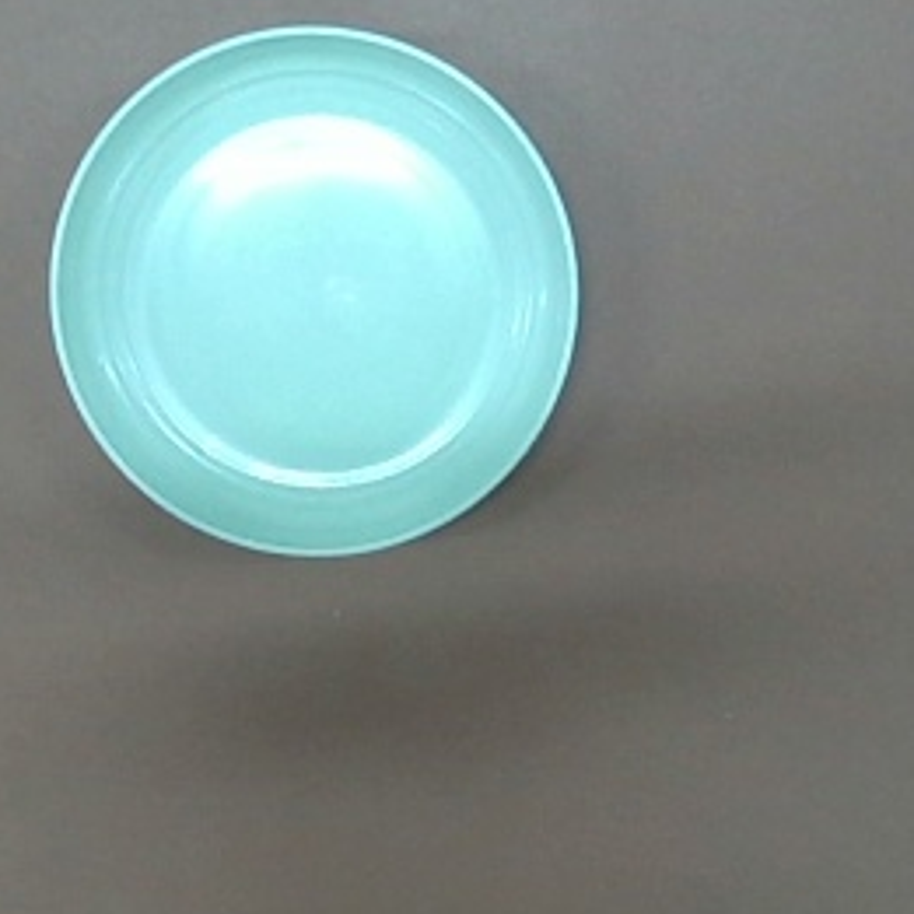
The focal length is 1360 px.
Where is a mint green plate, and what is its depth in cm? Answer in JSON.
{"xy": [309, 267], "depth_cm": 52.1}
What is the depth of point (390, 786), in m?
0.566
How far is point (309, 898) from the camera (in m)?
0.577
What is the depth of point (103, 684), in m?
0.564
